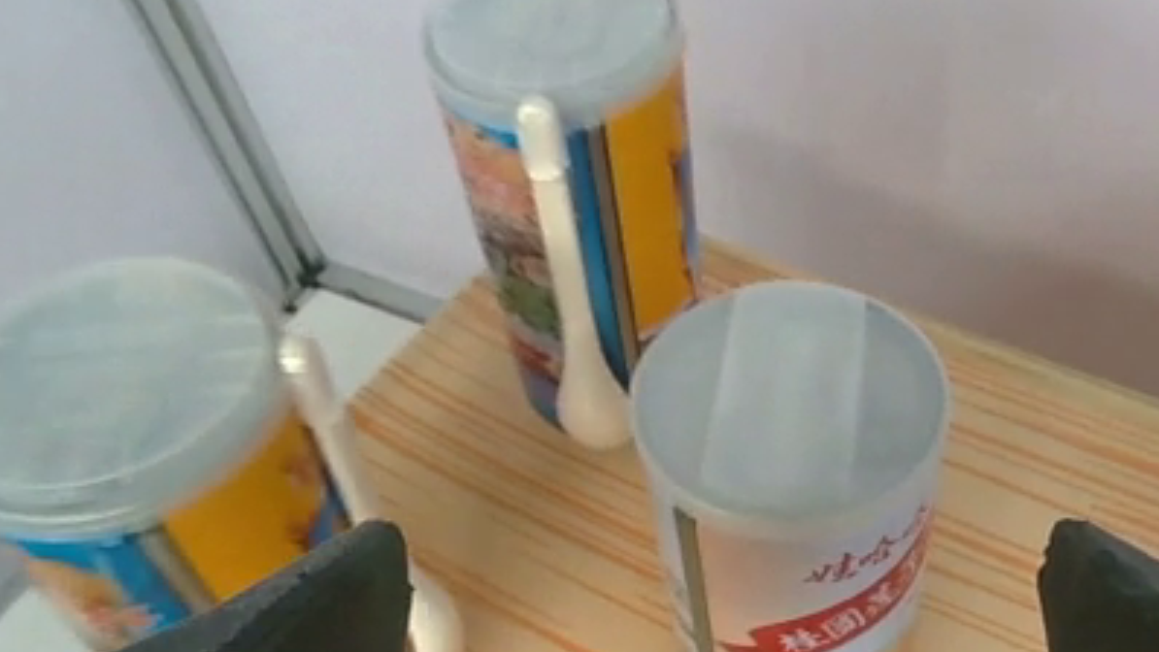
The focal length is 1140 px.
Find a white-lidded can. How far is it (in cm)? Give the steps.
Position in the image: (790, 403)
Endpoints: (656, 525), (930, 525)
Apparent span = 930 - 656 = 274 px
Actual span ~ 5.8 cm
Depth = focal length * actual span / apparent span = 1140 * 5.8 / 274 = 24.1 cm
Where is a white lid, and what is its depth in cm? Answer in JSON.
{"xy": [123, 385], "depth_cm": 21.3}
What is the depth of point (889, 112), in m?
0.550
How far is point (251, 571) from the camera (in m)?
0.231
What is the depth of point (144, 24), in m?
0.748
